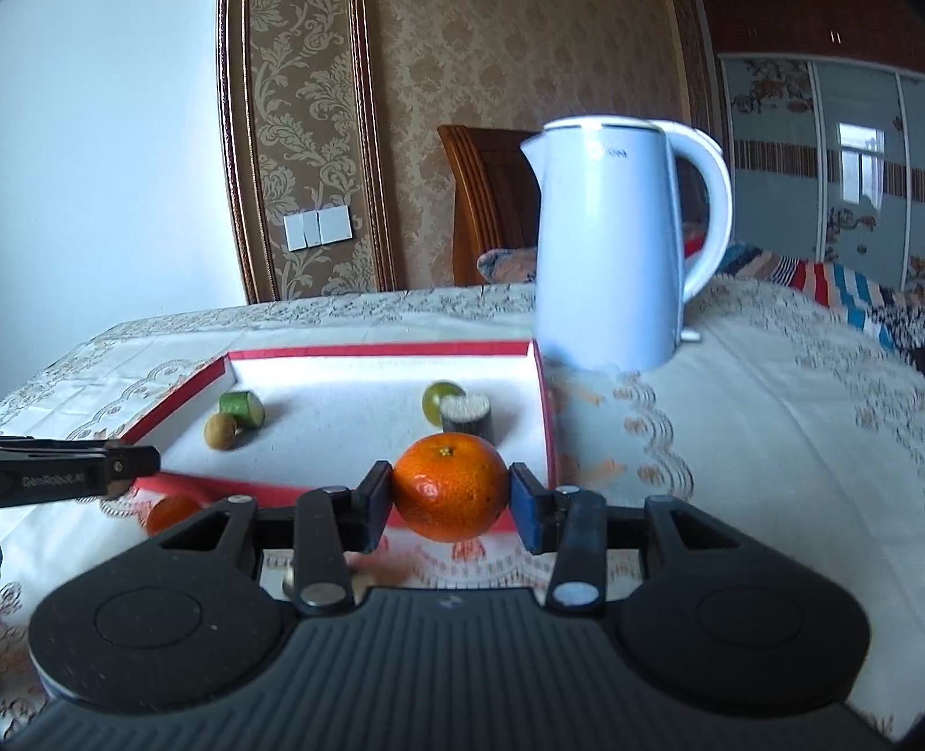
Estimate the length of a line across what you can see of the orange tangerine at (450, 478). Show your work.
True size ≈ 3.4 cm
Opposite edges: (450, 433), (450, 542)
Size in pixels = 542 − 433 = 109 px
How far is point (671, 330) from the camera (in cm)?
37.7
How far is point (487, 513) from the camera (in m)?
0.12
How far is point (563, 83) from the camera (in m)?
1.42
